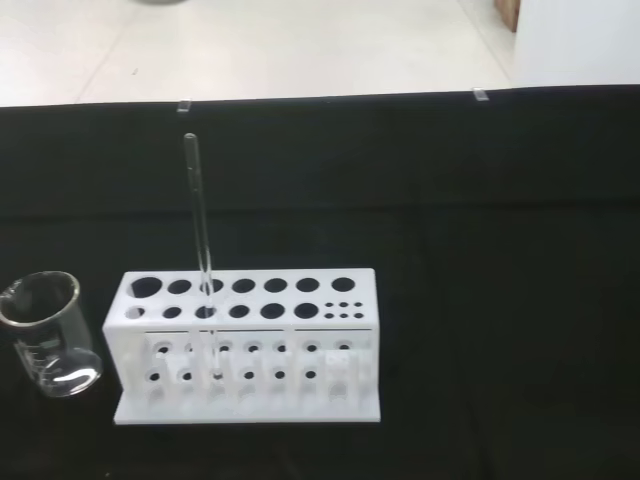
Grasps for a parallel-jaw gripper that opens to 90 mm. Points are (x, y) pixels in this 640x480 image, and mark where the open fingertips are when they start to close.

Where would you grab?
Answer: [[203, 159], [206, 184]]

